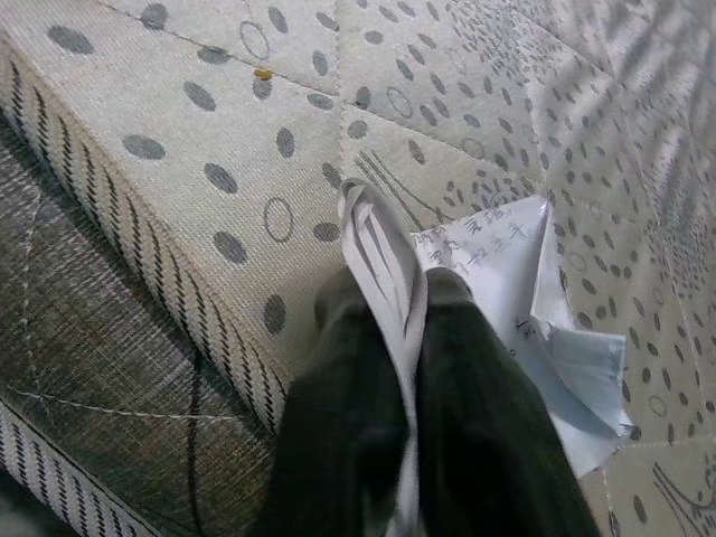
From the viewpoint of this photo, the surface at (x=205, y=482) is 9.8 cm away.
The Euclidean distance from the surface at (x=176, y=55) to the surface at (x=152, y=205) measures 4.0 cm.
Looking at the surface at (x=161, y=31) and the surface at (x=299, y=46), the one further back is the surface at (x=299, y=46).
The range from the camera to the surface at (x=176, y=55) is 10.9 cm.
